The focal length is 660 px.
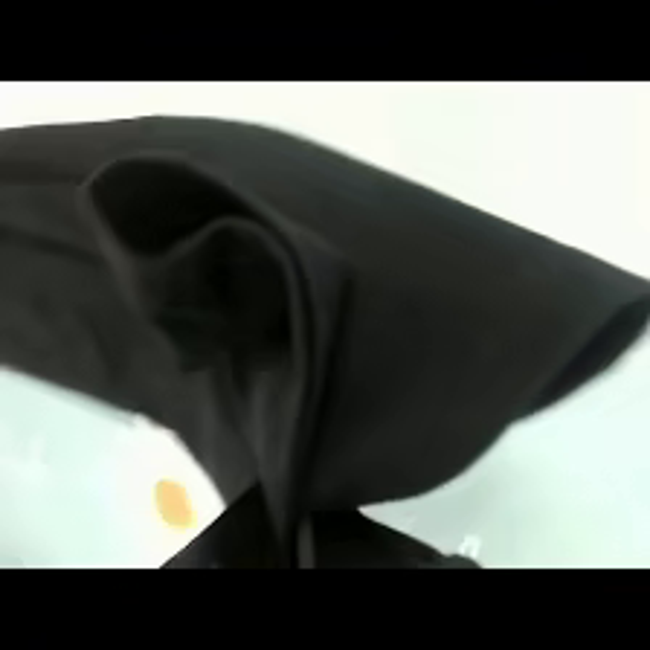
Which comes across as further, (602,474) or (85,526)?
(85,526)

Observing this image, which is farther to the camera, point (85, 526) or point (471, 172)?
point (85, 526)

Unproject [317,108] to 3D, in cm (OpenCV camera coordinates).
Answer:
(1.5, -11.0, 29.0)

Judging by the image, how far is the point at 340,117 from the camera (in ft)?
0.935

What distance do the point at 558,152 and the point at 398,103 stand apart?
0.066 m

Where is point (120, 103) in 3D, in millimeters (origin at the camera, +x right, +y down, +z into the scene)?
(-86, -137, 352)

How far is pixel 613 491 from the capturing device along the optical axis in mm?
261

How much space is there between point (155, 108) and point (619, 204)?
0.738ft

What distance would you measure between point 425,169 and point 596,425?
0.399 ft

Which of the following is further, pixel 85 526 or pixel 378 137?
pixel 85 526

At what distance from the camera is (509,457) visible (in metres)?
0.282

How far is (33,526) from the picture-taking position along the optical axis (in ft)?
1.724

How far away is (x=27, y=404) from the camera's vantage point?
18.84 inches

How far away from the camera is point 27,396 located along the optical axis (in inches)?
18.70

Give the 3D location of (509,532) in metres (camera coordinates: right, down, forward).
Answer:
(0.099, 0.075, 0.290)

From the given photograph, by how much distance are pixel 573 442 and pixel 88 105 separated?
0.977 ft

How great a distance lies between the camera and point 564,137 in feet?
0.780

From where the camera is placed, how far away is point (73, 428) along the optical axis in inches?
18.15

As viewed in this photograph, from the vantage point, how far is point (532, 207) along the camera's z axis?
9.86 inches

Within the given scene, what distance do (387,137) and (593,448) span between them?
0.150m
